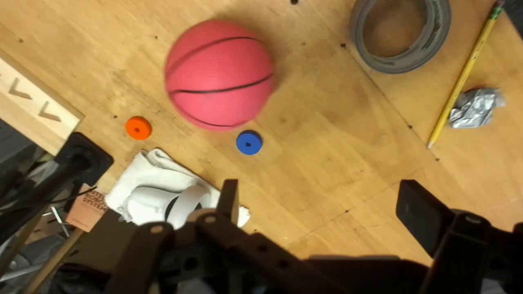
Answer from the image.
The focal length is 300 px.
[request] Find the distance between the pencil seen at x=461, y=80 and the blue disc seen at x=249, y=142. Tell me briefly.
[reply] approx 10.8 in
[request] Not the length, the width: how wide is the blue disc seen at x=249, y=142? Tell me briefly.
[reply] Somewhere near 1.5 in.
[request] need width of the orange disc seen at x=138, y=128
Tell me briefly.
[reply] Maybe 1.5 in.
[request] Give the depth of the pencil relative to the camera. Tell me briefly.
[reply] Roughly 13.8 in.
[request] what depth is the blue disc seen at x=249, y=142 at
Tell me briefly.
[reply] 17.0 in or so.
